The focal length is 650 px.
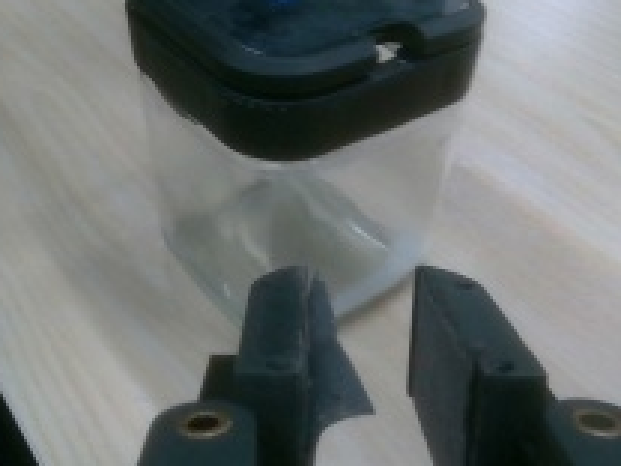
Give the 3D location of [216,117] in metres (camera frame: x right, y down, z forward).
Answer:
(-0.020, -0.024, 0.139)

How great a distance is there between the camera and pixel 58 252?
0.215 m

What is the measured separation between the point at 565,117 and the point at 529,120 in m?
0.017

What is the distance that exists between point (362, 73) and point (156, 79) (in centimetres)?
5.9

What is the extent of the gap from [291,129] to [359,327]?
3.32 inches

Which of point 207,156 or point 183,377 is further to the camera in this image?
point 183,377

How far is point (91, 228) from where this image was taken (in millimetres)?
224

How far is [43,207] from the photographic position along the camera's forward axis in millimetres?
231

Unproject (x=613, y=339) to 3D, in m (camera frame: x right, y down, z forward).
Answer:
(0.095, 0.033, 0.202)

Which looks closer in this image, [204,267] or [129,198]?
[204,267]

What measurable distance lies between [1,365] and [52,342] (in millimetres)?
15

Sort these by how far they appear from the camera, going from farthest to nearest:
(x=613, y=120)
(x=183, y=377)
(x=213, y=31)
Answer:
(x=613, y=120)
(x=183, y=377)
(x=213, y=31)

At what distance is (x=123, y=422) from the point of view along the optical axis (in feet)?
0.558

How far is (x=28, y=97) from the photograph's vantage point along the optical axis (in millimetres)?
282

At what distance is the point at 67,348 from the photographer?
187mm

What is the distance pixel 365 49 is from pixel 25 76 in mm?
215

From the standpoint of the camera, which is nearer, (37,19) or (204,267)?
(204,267)

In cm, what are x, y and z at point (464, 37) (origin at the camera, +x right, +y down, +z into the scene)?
(3.3, -4.2, 14.2)

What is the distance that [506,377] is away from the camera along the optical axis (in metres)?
0.069

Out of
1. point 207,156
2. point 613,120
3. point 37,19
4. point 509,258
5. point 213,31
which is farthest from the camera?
point 37,19

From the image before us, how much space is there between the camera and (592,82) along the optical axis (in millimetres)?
319

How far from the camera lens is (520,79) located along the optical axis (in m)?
0.317

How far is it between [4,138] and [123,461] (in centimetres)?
15.5
